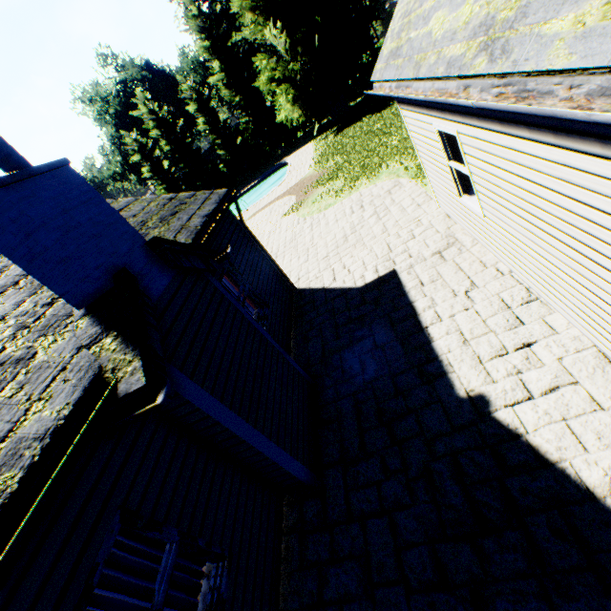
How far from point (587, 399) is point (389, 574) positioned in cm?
302

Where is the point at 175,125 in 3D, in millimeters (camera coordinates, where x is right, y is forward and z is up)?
(-15756, 36938, 21758)

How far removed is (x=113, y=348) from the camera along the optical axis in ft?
9.94

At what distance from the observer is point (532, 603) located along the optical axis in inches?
108

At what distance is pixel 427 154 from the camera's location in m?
6.76

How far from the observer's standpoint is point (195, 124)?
196 ft

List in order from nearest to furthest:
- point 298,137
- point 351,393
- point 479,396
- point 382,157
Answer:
point 479,396, point 351,393, point 382,157, point 298,137

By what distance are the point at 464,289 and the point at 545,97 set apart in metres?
4.00

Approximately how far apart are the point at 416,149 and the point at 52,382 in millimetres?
8165

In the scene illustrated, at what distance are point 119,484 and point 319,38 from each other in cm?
2851

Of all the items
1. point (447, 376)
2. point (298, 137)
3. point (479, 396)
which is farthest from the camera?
point (298, 137)

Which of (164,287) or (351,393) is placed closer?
(164,287)

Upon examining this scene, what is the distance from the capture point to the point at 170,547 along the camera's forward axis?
3443mm

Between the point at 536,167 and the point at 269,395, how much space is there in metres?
4.36

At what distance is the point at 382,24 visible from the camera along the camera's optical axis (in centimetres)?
7356

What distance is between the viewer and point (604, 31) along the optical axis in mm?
1655

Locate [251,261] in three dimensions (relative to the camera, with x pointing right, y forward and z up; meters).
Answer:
(-1.41, 8.00, 1.16)

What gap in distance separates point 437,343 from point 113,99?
60.4 meters

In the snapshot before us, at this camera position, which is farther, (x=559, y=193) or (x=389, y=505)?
(x=389, y=505)

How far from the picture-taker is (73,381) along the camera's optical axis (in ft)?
9.41

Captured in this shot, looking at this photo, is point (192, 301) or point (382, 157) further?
point (382, 157)

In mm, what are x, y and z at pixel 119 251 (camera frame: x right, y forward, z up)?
(-2108, 3469, 612)

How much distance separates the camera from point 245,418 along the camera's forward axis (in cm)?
400
